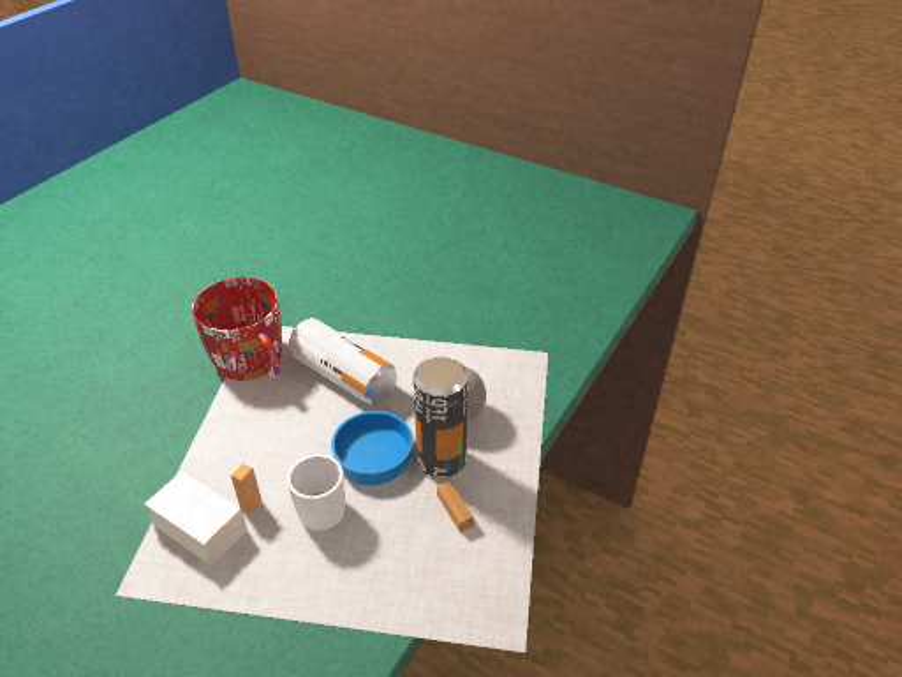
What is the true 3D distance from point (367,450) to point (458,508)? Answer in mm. 129
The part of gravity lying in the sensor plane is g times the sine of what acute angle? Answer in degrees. 48
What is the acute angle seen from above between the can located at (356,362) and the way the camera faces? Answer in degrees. 51
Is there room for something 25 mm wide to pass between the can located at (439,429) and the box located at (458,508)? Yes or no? no
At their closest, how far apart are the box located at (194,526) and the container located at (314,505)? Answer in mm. 48
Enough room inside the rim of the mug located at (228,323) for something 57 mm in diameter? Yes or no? yes
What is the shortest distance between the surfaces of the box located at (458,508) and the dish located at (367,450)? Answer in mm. 44
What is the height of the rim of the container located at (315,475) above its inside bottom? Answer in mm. 53
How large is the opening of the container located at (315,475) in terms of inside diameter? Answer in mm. 47
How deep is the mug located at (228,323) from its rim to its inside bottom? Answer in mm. 82
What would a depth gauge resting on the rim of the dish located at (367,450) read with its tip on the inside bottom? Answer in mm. 18
